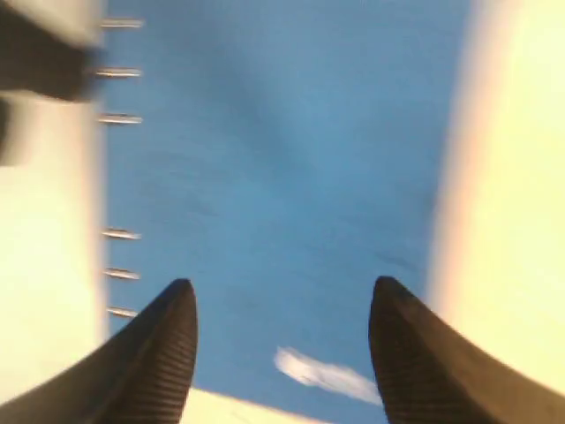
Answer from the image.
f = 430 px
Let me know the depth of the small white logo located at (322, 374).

around 0.187 metres

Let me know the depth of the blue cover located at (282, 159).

around 0.174 metres

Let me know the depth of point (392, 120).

around 0.152 metres

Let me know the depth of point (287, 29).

around 0.162 metres

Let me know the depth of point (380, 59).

around 0.150 metres

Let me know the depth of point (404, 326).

around 0.091 metres

